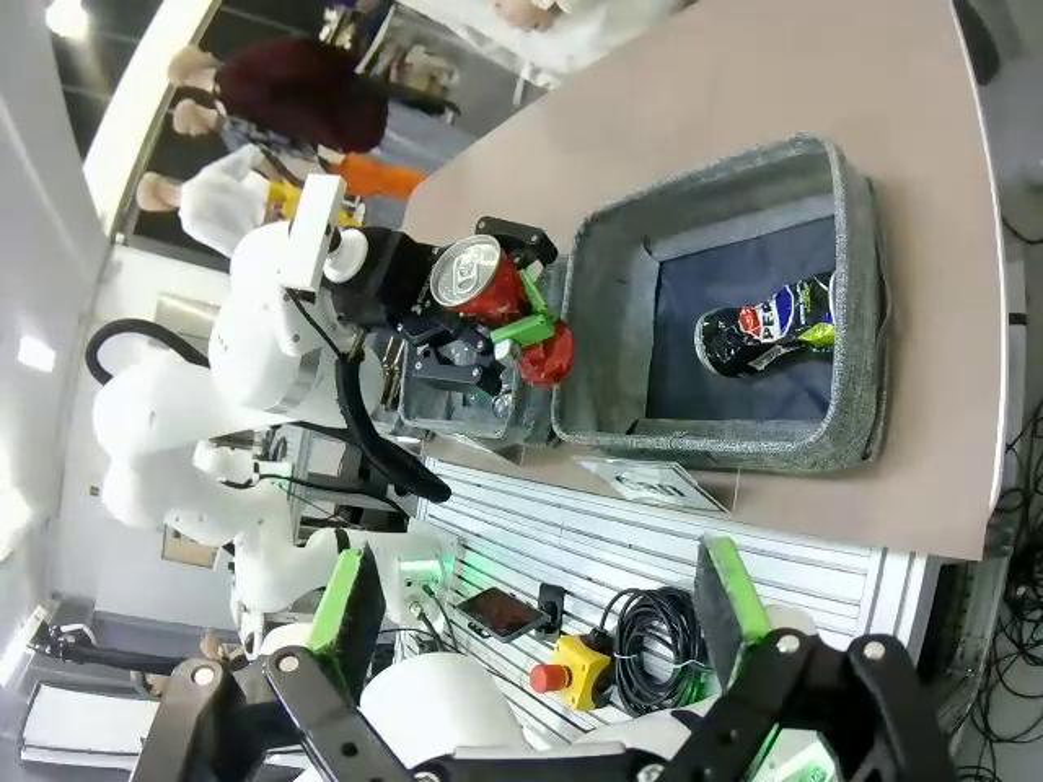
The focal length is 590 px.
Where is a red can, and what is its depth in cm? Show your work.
Position in the image: (476, 281)
Opposite edges: (440, 304), (513, 267)
Span in the image = sqrt((513 - 440)**2 + (304 - 267)**2) = 82 px
Physical span ~ 5.3 cm
Distance from the camera = focal length * physical span / span in the image = 590 * 5.3 / 82 = 38.1 cm
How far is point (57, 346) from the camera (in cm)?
387.9
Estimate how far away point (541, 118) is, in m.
0.854
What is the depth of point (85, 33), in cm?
389.4
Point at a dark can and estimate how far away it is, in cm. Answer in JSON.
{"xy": [740, 341], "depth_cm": 41.6}
